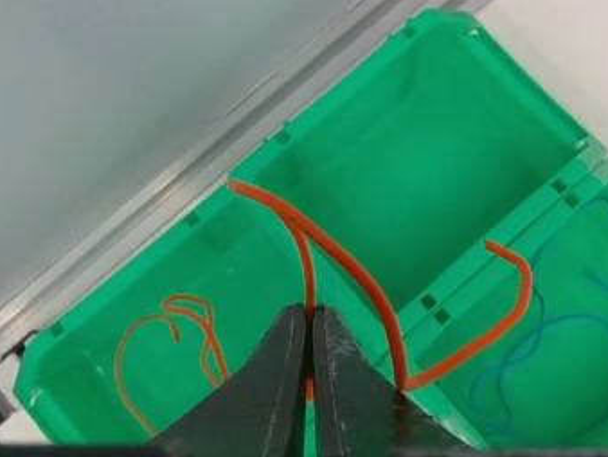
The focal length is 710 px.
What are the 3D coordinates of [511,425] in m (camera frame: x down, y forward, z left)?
(0.113, 0.401, -0.119)

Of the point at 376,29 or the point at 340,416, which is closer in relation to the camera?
the point at 340,416

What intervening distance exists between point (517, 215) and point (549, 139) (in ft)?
0.258

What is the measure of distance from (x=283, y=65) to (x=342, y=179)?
10.7 cm

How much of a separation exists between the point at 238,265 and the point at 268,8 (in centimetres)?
15.5

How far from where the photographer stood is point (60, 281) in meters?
0.473

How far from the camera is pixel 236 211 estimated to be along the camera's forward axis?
1.241ft

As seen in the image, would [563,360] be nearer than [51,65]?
No

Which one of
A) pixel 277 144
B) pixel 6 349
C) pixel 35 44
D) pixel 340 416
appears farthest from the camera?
pixel 6 349

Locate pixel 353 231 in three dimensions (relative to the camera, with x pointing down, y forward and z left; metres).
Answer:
(0.002, 0.431, -0.030)

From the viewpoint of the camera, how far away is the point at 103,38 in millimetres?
337

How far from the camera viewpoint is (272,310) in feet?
1.399

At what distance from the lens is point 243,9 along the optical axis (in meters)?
0.404

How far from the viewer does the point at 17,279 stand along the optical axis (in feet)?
1.528

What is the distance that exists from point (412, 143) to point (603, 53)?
13.6cm

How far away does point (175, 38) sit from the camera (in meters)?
0.378

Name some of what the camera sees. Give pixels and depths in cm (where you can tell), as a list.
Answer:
- green tray (457,31): 40.3 cm
- thin orange cable (358,268)

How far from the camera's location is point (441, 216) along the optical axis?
42.8 cm
